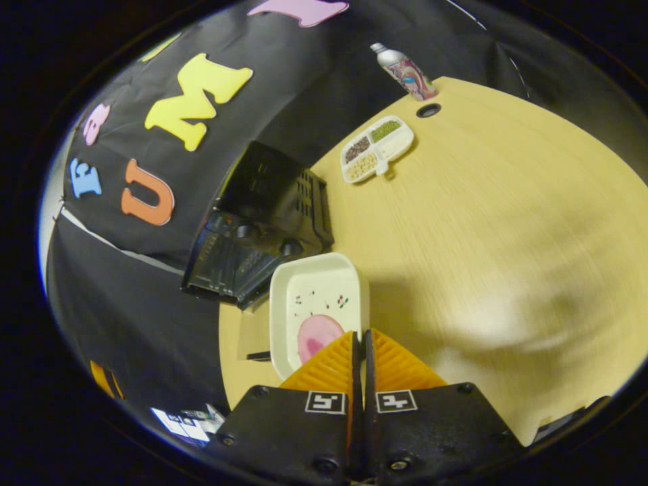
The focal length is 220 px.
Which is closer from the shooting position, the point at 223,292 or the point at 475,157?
the point at 475,157

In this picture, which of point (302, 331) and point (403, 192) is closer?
point (302, 331)

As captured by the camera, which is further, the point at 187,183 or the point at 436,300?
the point at 187,183

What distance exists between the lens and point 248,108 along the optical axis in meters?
0.488

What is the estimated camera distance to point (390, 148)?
0.317 meters

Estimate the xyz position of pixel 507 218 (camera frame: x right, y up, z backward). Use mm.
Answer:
(176, 29, -153)

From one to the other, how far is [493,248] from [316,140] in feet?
1.922

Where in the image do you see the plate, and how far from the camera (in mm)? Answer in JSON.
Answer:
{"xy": [317, 304], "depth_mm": 207}

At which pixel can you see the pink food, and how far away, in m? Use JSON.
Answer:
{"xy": [317, 335], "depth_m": 0.192}

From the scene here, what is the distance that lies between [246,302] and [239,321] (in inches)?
6.97

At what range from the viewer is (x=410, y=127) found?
0.319 m

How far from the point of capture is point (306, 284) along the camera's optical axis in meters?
0.228

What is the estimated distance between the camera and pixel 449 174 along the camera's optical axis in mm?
226

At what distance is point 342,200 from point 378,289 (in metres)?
0.207

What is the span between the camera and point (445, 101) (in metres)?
0.272

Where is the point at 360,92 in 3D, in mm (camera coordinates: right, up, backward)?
(76, 464, -440)

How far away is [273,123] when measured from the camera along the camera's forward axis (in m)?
0.528

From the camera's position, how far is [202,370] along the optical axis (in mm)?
873

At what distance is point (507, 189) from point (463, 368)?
212 mm
